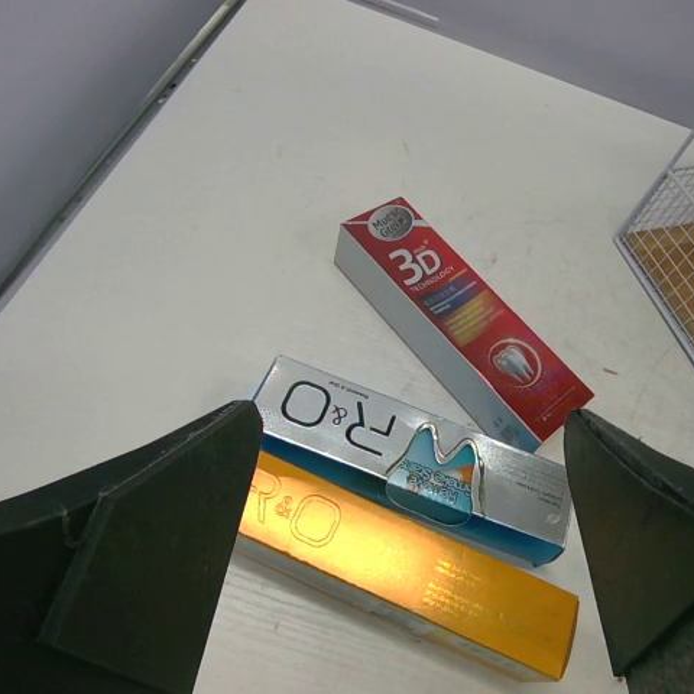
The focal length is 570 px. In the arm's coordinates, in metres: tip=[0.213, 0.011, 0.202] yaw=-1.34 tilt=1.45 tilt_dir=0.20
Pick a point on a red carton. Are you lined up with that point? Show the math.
Red carton: pixel (516, 389)
Spot straight below the gripper: (347, 545)
Error right in the picture ≈ 0.094 m
Error up in the picture ≈ 0.100 m
Picture right, in the arm's axes = (cos(yaw), sin(yaw)) = (cos(-1.34), sin(-1.34)) = (0.229, -0.973)
Picture up, in the arm's axes = (-sin(yaw), cos(yaw)) = (0.973, 0.229)
Move = error right × picture right + error up × picture up = 0.094 × (0.229, -0.973) + 0.100 × (0.973, 0.229) = (0.119, -0.069) m
Goal = tip + move = (0.213, 0.011) + (0.119, -0.069) = (0.332, -0.058) m
Distance to move = √(0.119² + (-0.069)²) = 0.138 m
Lined up (within 0.02 m)? 0.138 ≥ 0.02, so no
